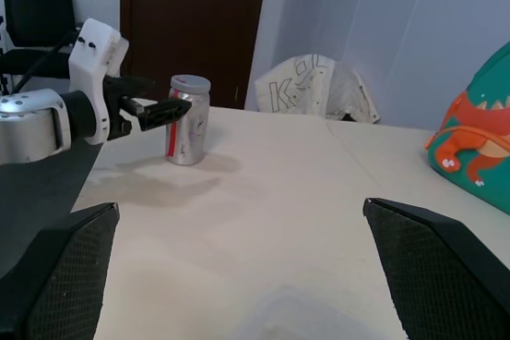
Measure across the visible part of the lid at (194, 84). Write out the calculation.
True size ≈ 4.9 cm
Endpoints: (172, 81), (210, 87)
Size in the image = √((210 - 172)² + (87 - 81)²) = 38 px
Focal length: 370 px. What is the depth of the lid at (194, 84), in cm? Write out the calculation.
Distance = focal length · true size / size in the image = 370 · 4.9 / 38 = 47.7 cm
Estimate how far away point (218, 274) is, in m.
0.329
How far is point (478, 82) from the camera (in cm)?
59.0
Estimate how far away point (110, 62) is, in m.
0.362
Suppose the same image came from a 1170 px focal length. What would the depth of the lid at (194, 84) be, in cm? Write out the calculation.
Distance = focal length · true size / size in the image = 1170 · 4.9 / 38 = 150.9 cm
